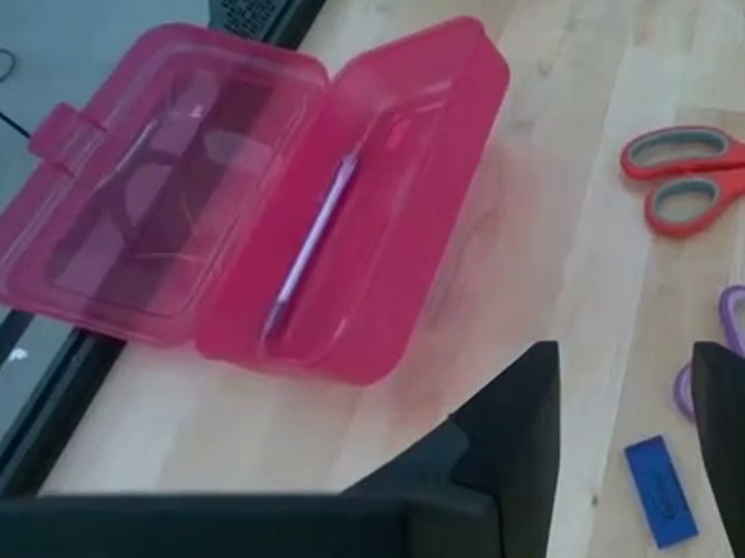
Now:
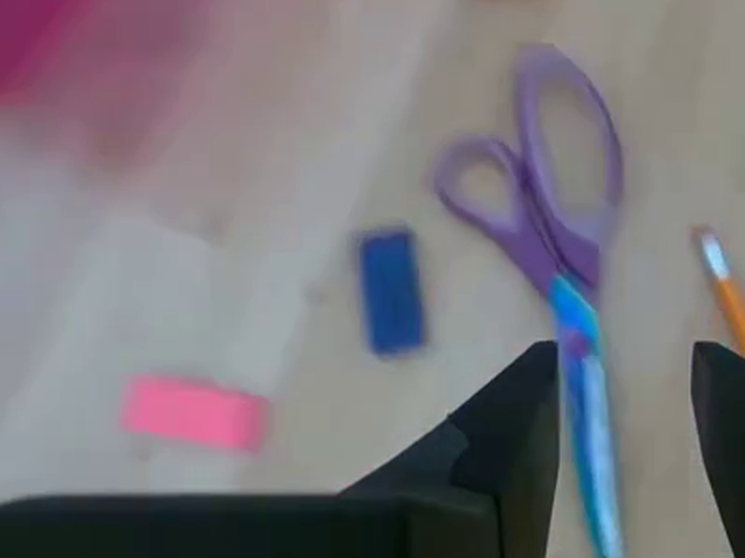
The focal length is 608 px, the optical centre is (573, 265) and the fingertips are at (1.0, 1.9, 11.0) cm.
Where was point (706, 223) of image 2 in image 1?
out of view
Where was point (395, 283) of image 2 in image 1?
[663, 482]
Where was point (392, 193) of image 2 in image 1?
[641, 410]
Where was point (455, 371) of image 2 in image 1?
[722, 551]
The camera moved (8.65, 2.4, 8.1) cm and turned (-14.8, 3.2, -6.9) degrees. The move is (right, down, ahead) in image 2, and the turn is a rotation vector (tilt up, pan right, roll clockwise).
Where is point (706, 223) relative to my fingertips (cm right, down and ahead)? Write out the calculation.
Same point in image 1: out of view, so can't triangulate
Depth by eye ≈ 24.1 cm
Right of the camera = (x - centre x) × depth / focal length = (706 - 573) × 24.1 / 608 = 5.3 cm
Down from the camera = (y - centre y) × depth / focal length = (223 - 265) × 24.1 / 608 = -1.7 cm
Offset = (right, down, depth) - fingertips = (5.3, -1.7, 24.1) - (1.0, 1.9, 11.0) = (4.3, -3.6, 13.1) cm
Is that point where the fingertips would close? no
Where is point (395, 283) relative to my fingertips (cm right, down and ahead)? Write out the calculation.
Same point in image 1: (663, 482)
Lens distortion: small
With the camera's turn undone = (663, 482) rotated by (14.8, -3.2, 6.9) degrees = (608, 323)
Parallax in x = 608 - 395 = 213 px
Pixels from centre = 608 - 573 = 35 px
Depth = (focal length × move right - pixels from centre × move ahead) / parallax = (608 × 8.65 - 35 × 8.1) / 213 = (5259.2 - 283.5) / 213 = 4975.7 / 213 = 23.4 cm
Right of the camera = (x - centre x) × depth / focal length = (395 - 573) × 23.4 / 608 = -6.9 cm
Down from the camera = (y - centre y) × depth / focal length = (283 - 265) × 23.4 / 608 = 0.7 cm
Offset = (right, down, depth) - fingertips = (-6.9, 0.7, 23.4) - (1.0, 1.9, 11.0) = (-7.9, -1.2, 12.4) cm
Is that point where the fingertips would close? no
